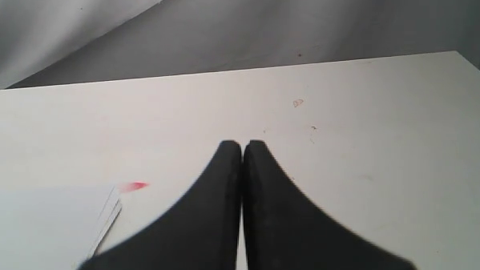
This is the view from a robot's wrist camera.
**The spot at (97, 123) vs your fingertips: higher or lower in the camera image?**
higher

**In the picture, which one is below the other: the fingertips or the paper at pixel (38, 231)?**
the paper at pixel (38, 231)

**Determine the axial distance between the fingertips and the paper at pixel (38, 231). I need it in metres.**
around 0.221 metres

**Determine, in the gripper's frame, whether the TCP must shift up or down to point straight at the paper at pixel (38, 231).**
down

